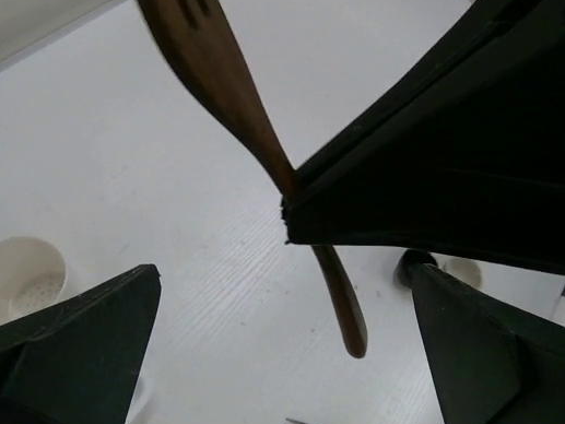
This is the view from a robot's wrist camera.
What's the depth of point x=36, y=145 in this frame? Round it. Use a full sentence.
From the viewpoint of this photo, point x=36, y=145 is 0.49 m away.
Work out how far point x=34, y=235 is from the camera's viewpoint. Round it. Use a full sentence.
Point x=34, y=235 sits 0.45 m from the camera.
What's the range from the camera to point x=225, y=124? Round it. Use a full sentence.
Point x=225, y=124 appears at a camera distance of 0.09 m.
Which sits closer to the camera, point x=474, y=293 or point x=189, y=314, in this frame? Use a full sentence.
Of point x=474, y=293 and point x=189, y=314, the one in front from the camera's view is point x=474, y=293.
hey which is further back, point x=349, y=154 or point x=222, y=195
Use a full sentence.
Out of point x=349, y=154 and point x=222, y=195, the one further from the camera is point x=222, y=195.
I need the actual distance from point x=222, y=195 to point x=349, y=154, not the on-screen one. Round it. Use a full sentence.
A string stretched from point x=222, y=195 to point x=349, y=154 would measure 0.40 m.
